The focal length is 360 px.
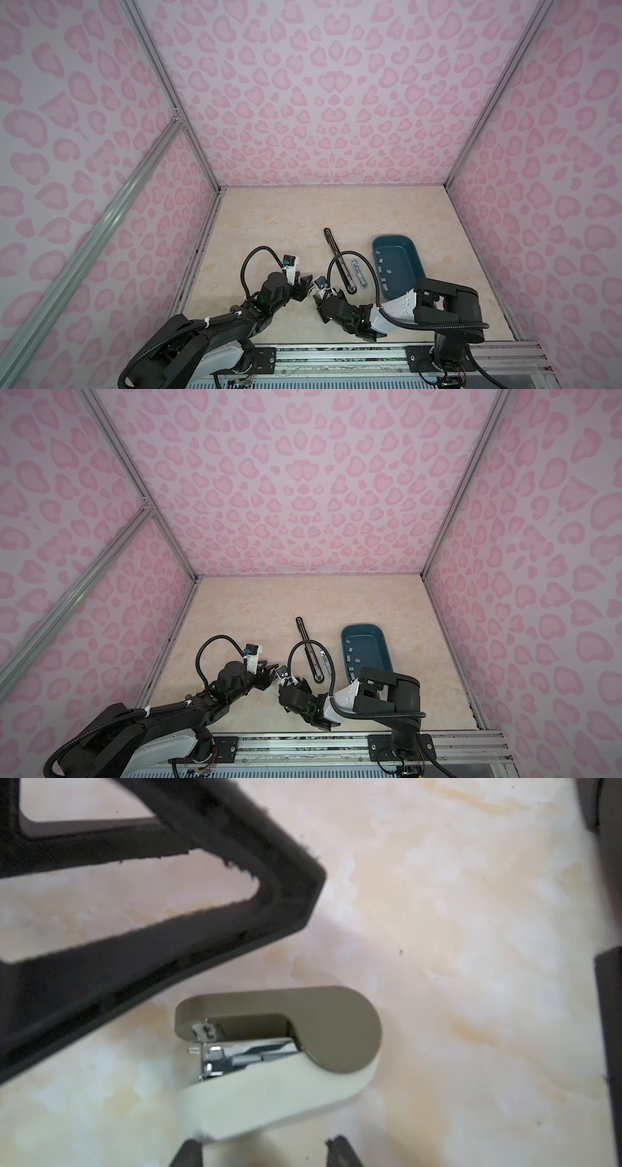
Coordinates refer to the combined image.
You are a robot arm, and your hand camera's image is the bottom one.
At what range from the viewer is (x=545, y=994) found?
0.513 ft

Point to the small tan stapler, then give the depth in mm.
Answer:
(281,1054), 109 mm

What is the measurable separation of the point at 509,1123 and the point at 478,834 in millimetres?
133

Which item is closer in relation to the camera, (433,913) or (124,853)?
(124,853)

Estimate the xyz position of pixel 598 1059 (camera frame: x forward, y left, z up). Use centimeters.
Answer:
(14.6, -10.3, -2.9)

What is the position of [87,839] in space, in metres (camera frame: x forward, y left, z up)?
(0.096, 0.067, 0.037)

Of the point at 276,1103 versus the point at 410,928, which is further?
the point at 410,928

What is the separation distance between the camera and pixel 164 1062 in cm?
12.5

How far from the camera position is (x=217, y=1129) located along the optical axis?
0.100 m

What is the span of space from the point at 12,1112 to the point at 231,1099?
0.265 feet

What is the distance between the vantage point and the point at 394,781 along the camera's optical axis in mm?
211

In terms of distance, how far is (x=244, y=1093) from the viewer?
103 millimetres

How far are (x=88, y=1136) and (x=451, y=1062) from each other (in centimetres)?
12.9

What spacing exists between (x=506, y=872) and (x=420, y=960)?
7.0cm

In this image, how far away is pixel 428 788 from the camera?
21.1cm

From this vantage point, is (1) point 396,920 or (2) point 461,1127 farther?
(1) point 396,920

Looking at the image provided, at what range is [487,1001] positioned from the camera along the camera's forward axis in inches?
5.99

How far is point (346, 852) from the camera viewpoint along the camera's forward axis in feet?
0.597
